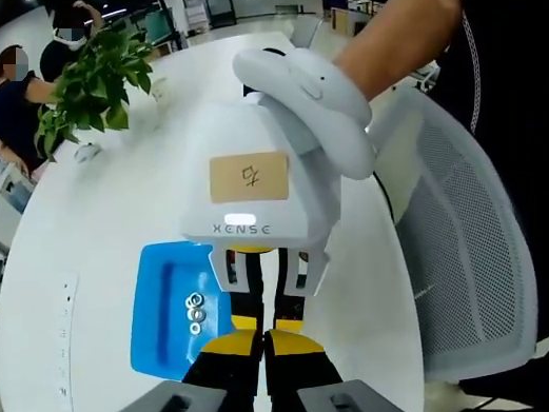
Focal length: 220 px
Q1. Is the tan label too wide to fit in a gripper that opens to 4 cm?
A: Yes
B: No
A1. B

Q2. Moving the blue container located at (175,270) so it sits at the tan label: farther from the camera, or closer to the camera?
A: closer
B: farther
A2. A

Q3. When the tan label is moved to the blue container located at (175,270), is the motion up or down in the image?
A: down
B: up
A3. A

